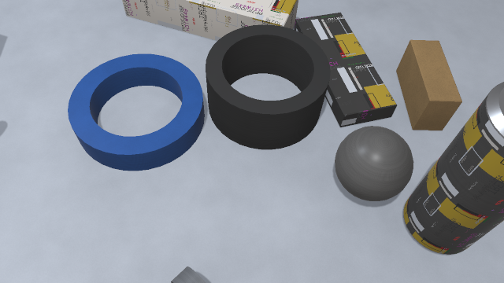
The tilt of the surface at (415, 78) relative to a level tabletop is 90 degrees.
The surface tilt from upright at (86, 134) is 90 degrees.
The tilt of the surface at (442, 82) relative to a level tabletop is 0 degrees.
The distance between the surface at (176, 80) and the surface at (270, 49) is 4 in.
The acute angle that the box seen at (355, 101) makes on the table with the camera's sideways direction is 75 degrees.
